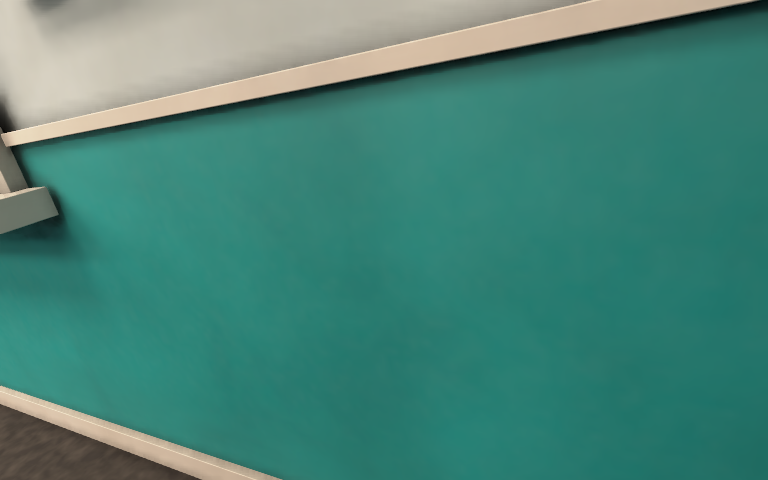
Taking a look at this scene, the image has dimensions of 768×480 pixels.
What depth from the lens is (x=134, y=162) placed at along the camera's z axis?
90.0 cm

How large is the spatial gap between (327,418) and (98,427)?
981mm

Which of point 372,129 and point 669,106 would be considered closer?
point 669,106

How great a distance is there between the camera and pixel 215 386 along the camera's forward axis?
108.9 cm

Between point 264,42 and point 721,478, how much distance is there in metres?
0.874

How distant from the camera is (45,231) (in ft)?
3.835

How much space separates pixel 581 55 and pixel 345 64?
283mm

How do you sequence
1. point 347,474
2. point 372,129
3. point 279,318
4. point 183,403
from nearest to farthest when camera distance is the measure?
point 372,129, point 279,318, point 347,474, point 183,403

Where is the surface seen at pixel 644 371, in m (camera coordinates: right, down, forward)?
(0.338, 0.171, 0.596)

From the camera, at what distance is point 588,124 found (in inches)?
20.20

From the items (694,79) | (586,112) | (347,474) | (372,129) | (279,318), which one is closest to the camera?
(694,79)

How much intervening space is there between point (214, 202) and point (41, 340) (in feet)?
3.489

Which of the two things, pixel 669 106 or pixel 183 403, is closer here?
pixel 669 106

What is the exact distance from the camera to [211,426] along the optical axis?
1.174 metres

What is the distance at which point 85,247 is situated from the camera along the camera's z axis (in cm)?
111.0

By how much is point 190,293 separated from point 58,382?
0.933 meters

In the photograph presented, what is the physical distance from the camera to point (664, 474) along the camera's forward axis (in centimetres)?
64.1

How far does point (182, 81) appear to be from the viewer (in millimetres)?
785

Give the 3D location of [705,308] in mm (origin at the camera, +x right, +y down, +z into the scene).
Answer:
(373, 80, 533)

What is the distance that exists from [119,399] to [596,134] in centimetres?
145.6

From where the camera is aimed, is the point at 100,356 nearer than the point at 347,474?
No

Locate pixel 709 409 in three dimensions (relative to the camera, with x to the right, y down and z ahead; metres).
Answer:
(0.409, 0.213, 0.577)

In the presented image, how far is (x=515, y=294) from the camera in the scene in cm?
63.7
